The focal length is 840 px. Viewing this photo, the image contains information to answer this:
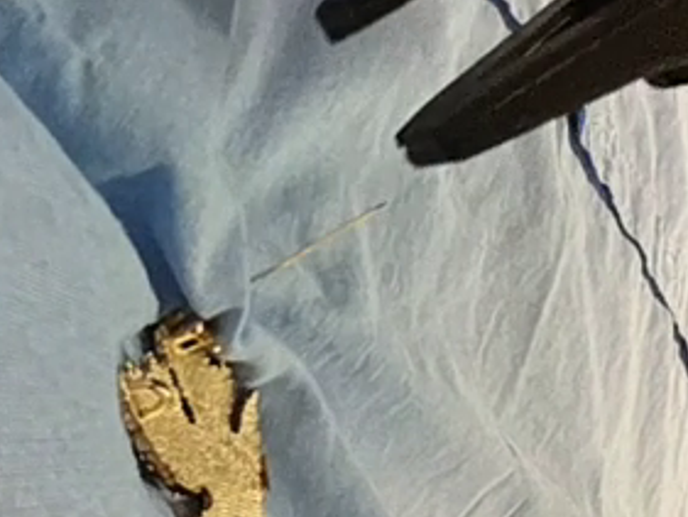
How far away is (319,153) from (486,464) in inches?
3.92

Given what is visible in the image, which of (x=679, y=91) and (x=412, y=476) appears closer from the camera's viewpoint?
(x=412, y=476)

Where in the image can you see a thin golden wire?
[324,243]

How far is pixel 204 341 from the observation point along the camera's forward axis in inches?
4.73

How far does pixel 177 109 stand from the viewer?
12.4 cm

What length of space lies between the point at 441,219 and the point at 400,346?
0.035m

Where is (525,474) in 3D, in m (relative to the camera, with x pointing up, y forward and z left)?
(-0.062, 0.233, -0.053)

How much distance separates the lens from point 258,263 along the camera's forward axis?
0.485 ft

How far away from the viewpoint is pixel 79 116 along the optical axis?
112 millimetres

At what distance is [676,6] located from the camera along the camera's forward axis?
0.107 metres

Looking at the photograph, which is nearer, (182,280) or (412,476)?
(182,280)

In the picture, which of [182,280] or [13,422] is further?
[182,280]

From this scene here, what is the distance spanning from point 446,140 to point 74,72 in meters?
0.054

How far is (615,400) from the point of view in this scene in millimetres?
295

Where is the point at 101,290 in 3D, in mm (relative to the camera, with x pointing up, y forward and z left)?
(-4, 96, 29)

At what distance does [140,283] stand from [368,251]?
0.075 metres

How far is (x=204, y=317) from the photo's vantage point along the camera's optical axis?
12.2cm

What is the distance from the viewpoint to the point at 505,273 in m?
0.227
